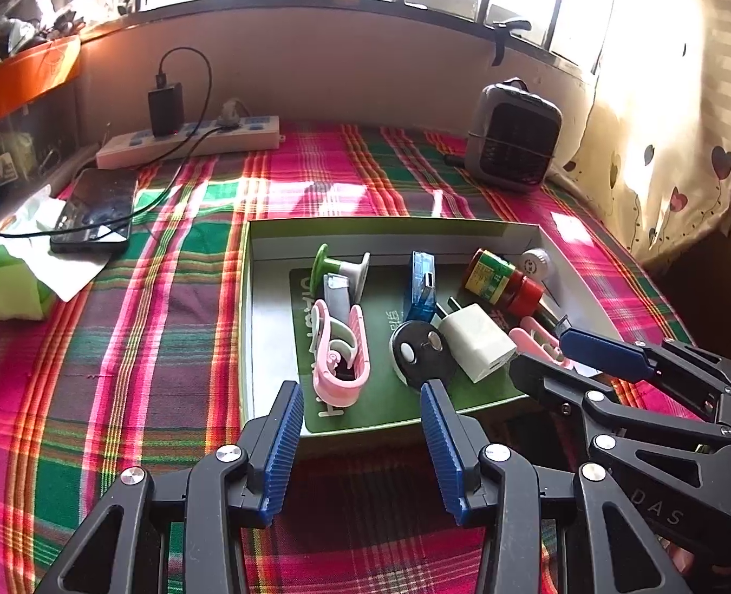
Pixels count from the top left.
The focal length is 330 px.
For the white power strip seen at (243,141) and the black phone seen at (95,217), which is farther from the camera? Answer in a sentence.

That would be the white power strip.

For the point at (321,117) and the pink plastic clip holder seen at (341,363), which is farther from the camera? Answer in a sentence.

That would be the point at (321,117).

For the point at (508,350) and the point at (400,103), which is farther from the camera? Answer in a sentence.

That would be the point at (400,103).

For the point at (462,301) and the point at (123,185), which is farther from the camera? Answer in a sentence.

That would be the point at (123,185).

